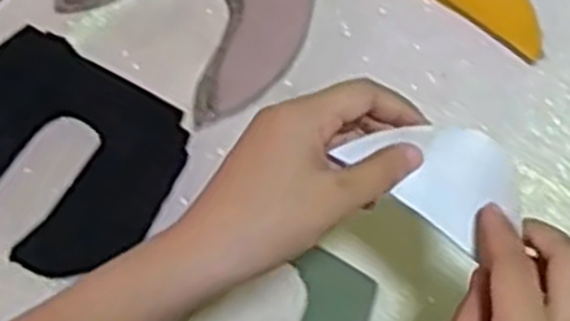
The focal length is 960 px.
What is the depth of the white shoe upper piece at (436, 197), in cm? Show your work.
Endpoints: (328, 152), (519, 221)
Physical span ~ 9.4 cm
Span in the image = sqrt((519 - 328)**2 + (221 - 152)**2) = 203 px
Distance = focal length * physical span / span in the image = 960 * 9.4 / 203 = 44.5 cm
